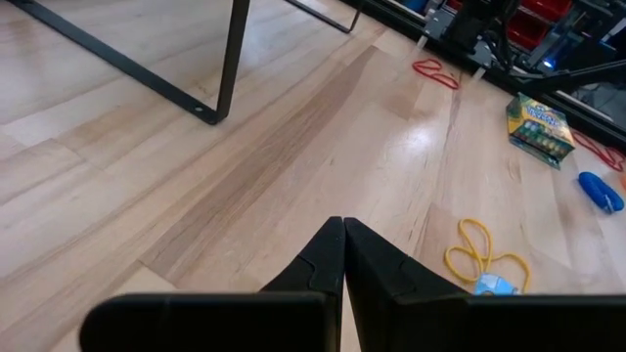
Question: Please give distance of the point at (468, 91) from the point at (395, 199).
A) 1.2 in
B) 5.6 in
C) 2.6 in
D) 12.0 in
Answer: D)

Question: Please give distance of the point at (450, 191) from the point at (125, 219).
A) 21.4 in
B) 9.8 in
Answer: B)

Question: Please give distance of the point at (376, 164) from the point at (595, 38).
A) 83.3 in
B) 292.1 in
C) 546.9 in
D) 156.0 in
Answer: D)

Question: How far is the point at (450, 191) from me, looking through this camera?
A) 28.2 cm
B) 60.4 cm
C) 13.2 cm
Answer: A)

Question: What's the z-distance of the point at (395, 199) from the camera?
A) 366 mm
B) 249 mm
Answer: B)

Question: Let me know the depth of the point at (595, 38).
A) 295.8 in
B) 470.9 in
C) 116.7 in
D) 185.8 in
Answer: C)

